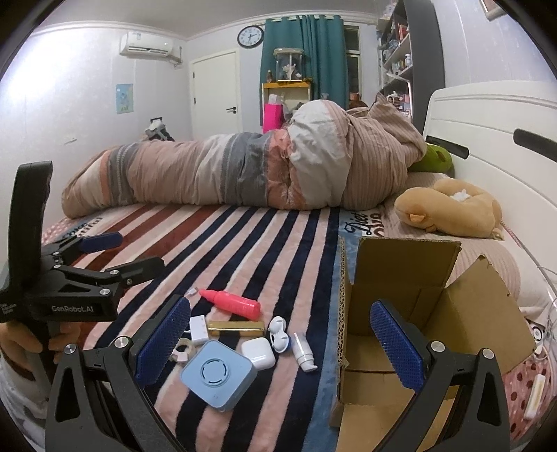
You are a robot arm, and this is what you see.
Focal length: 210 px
1. The small white tube located at <304, 351> is how far from the camera, in centimeters?
About 26.5 cm
2. Quick one: depth of the pink spray bottle located at <235, 303>, in centimeters?
About 33.5 cm
3. Where along the depth axis is the tape roll located at <181, 351>, counting from the camera, in centimeters?
About 27.3 cm
4. Tell me if the brown plush pillow located at <453, 209> is nearer to the camera than 22 cm. Write 1 for yes and 0 for no.
0
5. Is it the case that the open cardboard box located at <411, 313> is closer to the camera than pixel <116, 224>? Write 1 for yes and 0 for no.
1
6. Would you say the white earbud case located at <258, 353> or pixel <105, 188> is farther from the camera?
Pixel <105, 188>
